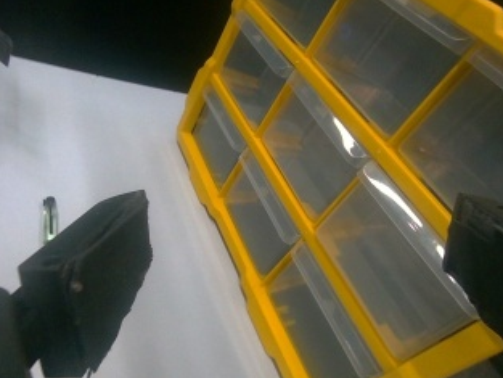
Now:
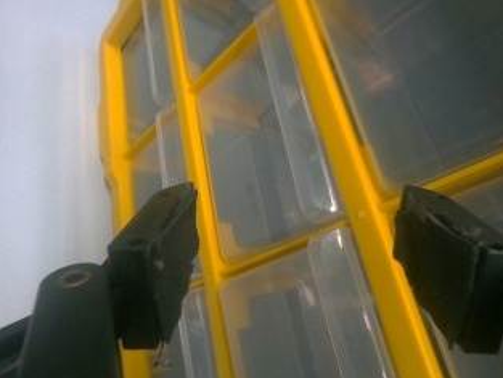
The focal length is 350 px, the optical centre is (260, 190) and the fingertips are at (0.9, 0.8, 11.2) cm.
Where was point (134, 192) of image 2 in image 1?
[232, 218]
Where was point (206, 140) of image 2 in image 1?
[277, 161]
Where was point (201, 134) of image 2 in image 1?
[272, 158]
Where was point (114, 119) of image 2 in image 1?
[204, 176]
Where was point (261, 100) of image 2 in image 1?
[297, 132]
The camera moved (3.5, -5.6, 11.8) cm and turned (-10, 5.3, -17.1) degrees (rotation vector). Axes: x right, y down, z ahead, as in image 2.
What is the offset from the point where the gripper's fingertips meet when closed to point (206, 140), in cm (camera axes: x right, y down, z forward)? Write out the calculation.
Match in image 1: (277, 161)
Lens distortion: small
Without the rotation = (277, 161) rotated by (10, -5.3, 17.1) degrees = (262, 101)
Disparity in x = 262 - 206 = 56 px
Pixels from centre = 262 - 260 = 2 px
Depth = (focal length * move right - pixels from centre * move ahead) / disparity = (350 * 3.5 - 2 * 11.8) / 56 = (1225 - 23.6) / 56 = 1201.4 / 56 = 21.5 cm
Right of the camera = (x - centre x) * depth / focal length = (206 - 260) * 21.5 / 350 = -3.3 cm
Down from the camera = (y - centre y) * depth / focal length = (140 - 190) * 21.5 / 350 = -3.1 cm
From the fingertips = (right, down, depth) - fingertips = (-3.3, -3.1, 21.5) - (0.9, 0.8, 11.2) = (-4.2, -3.9, 10.3) cm
Would the fingertips close on that exact spot? no
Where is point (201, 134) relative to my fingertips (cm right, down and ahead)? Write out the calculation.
Match in image 1: (272, 158)
Lens distortion: small
Without the rotation = (272, 158) rotated by (10, -5.3, 17.1) degrees = (258, 96)
Disparity in x = 258 - 201 = 57 px
Pixels from centre = 258 - 260 = -2 px
Depth = (focal length * move right - pixels from centre * move ahead) / disparity = (350 * 3.5 - (-2) * 11.8) / 57 = (1225 - (-23.6)) / 57 = 1248.6 / 57 = 21.9 cm
Right of the camera = (x - centre x) * depth / focal length = (201 - 260) * 21.9 / 350 = -3.7 cm
Down from the camera = (y - centre y) * depth / focal length = (134 - 190) * 21.9 / 350 = -3.5 cm
From the fingertips = (right, down, depth) - fingertips = (-3.7, -3.5, 21.9) - (0.9, 0.8, 11.2) = (-4.6, -4.3, 10.7) cm
Would the fingertips close on that exact spot? no
